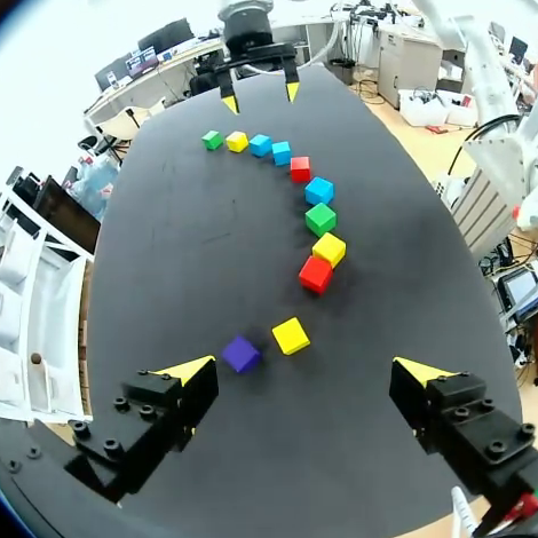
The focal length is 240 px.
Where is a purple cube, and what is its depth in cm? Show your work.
Location: (240, 354)
Edge pixels: (229, 343), (252, 366)
Apparent size = √((252 - 229)² + (366 - 343)²) = 33 px
True size ≈ 3.6 cm
Distance = focal length · true size / apparent size = 240 · 3.6 / 33 = 26.2 cm
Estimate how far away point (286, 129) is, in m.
0.449
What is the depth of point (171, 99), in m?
2.040
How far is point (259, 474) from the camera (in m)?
0.215
